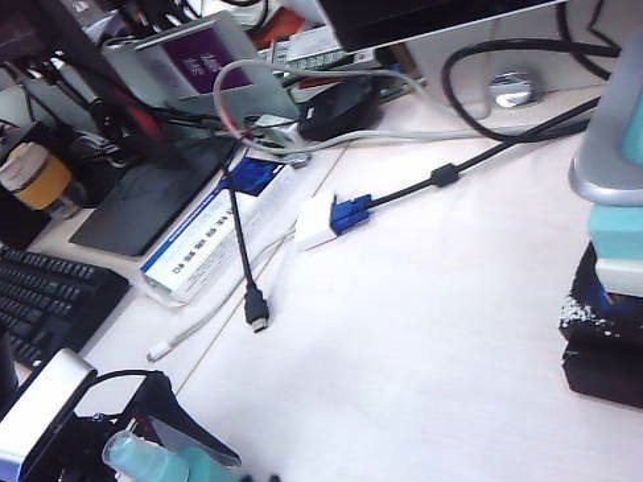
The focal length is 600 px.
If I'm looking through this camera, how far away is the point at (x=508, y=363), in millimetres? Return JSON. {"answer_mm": 367}
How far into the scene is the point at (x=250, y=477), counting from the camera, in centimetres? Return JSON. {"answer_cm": 38.7}
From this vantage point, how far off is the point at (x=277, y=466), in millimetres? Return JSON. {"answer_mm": 410}
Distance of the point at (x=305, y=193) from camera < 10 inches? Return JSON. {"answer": false}
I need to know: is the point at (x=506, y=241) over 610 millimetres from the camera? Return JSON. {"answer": false}
